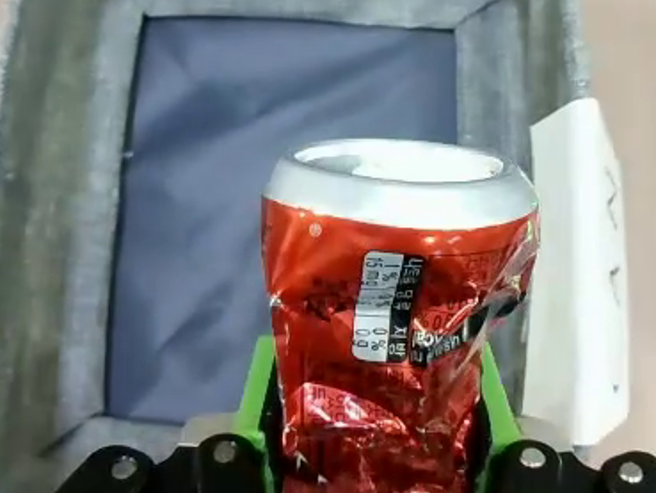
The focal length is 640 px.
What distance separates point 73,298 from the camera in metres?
0.284

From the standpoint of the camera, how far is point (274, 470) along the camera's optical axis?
115 millimetres

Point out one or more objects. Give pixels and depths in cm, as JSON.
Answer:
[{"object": "CAN basket", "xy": [29, 234], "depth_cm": 24.5}, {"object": "red can", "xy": [392, 323], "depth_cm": 10.1}]

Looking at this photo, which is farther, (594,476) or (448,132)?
(448,132)

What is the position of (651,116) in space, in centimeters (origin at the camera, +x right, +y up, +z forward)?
(17.5, 6.9, 31.3)

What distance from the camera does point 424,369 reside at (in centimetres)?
10.5

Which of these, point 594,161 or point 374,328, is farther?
point 594,161

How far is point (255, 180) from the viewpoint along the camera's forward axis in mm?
308

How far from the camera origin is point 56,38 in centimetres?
25.8

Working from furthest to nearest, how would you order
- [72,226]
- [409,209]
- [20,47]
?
[72,226], [20,47], [409,209]

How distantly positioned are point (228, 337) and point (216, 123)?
105 mm

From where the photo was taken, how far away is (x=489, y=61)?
305 millimetres

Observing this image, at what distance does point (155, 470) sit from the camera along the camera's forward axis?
0.348ft

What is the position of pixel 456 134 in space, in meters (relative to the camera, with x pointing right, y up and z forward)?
(0.063, 0.055, 0.308)

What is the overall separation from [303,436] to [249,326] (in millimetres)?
187

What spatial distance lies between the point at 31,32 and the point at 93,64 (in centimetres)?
6.2

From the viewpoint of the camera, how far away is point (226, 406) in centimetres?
29.0

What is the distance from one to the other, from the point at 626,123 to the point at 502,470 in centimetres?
26.7
